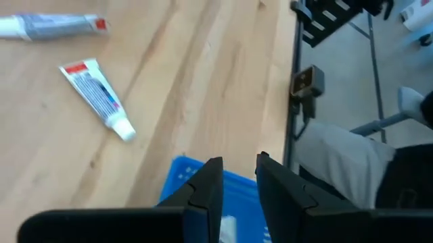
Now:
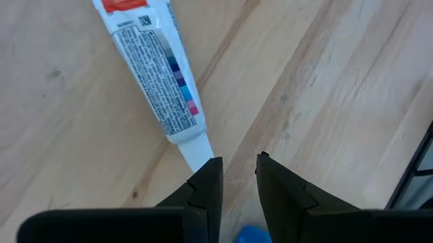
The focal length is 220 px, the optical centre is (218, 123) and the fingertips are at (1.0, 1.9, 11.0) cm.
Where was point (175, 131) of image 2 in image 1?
[108, 116]
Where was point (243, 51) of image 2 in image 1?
[144, 83]
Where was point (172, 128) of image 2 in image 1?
[106, 115]
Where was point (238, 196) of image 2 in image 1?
[161, 162]
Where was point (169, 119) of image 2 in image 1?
[104, 111]
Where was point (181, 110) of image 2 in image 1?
[110, 106]
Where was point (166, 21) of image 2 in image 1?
[98, 74]
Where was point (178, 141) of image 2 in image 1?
[111, 122]
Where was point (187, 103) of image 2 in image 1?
[112, 103]
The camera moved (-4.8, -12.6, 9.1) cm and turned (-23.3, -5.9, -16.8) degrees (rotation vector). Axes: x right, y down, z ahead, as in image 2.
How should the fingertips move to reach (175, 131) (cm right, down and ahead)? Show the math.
Same point in image 1: (108, 116)
Lens distortion: small
Corrected for the turn = (108, 116) rotated by (23.3, 5.9, 16.8) degrees = (144, -9)
Parallax in y = -9 − 131 = -140 px
Pixels from centre = -9 − 123 = -132 px
Depth = (focal length × move down − pixels from centre × move ahead) / parallax = (220 × (-12.6) − (-132) × 9.1) / (-140) = (-2772 − (-1201.2)) / (-140) = -1570.8 / (-140) = 11.2 cm
Right of the camera = (x − centre x) × depth / focal length = (175 − 218) × 11.2 / 220 = -2.2 cm
Down from the camera = (y − centre y) × depth / focal length = (131 − 123) × 11.2 / 220 = 0.4 cm
Offset = (right, down, depth) − fingertips = (-2.2, 0.4, 11.2) − (1.0, 1.9, 11.0) = (-3.2, -1.5, 0.2) cm
If I closed now, would that point be between the fingertips? maybe
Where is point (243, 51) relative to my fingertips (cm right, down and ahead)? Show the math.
Same point in image 1: (144, 83)
Lens distortion: small
Corrected for the turn = (144, 83) rotated by (23.3, 5.9, 16.8) degrees = (188, -41)
Parallax in y = -41 − 51 = -92 px
Pixels from centre = -41 − 123 = -164 px
Depth = (focal length × move down − pixels from centre × move ahead) / parallax = (220 × (-12.6) − (-164) × 9.1) / (-92) = (-2772 − (-1492.4)) / (-92) = -1279.6 / (-92) = 13.9 cm
Right of the camera = (x − centre x) × depth / focal length = (243 − 218) × 13.9 / 220 = 1.6 cm
Down from the camera = (y − centre y) × depth / focal length = (51 − 123) × 13.9 / 220 = -4.5 cm
Offset = (right, down, depth) − fingertips = (1.6, -4.5, 13.9) − (1.0, 1.9, 11.0) = (0.6, -6.4, 2.9) cm
If I closed now, would that point be between the fingertips? no
